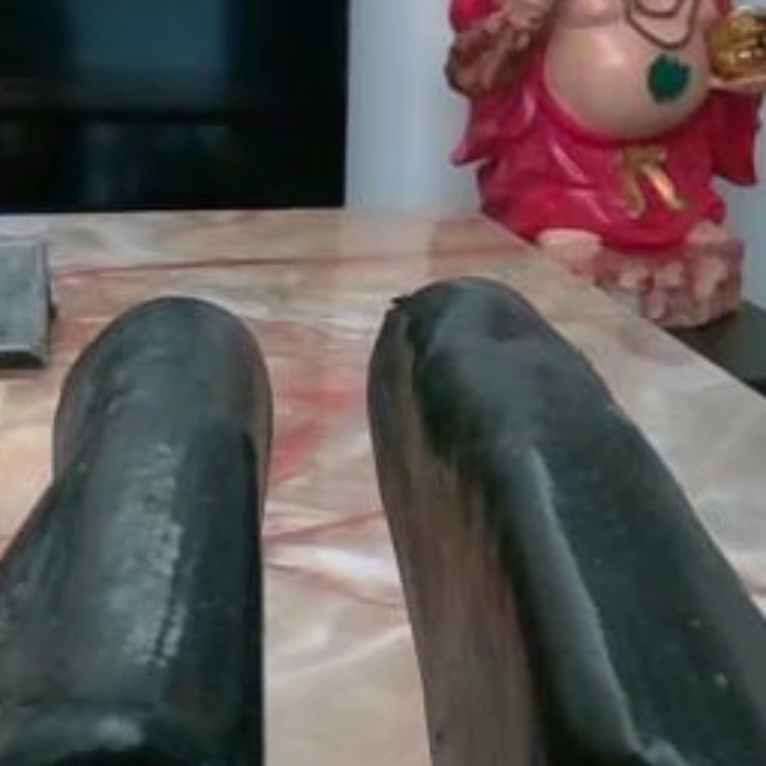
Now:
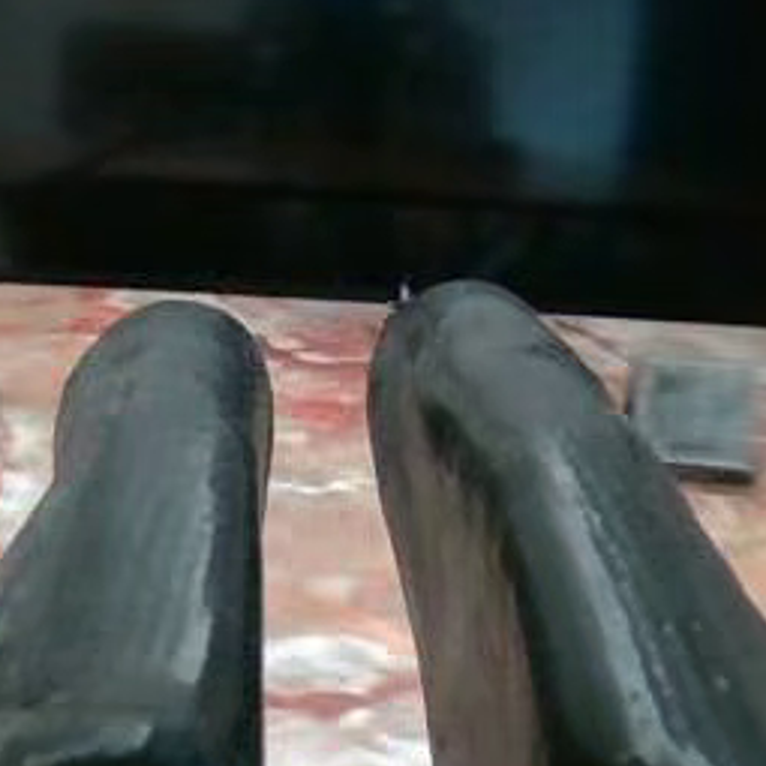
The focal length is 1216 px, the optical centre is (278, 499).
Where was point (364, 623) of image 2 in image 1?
out of view
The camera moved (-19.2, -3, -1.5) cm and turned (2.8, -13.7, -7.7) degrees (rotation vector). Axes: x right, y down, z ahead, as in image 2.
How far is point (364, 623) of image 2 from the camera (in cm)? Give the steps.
Same point in image 1: out of view, so can't triangulate
Estimated depth ≈ 43.5 cm
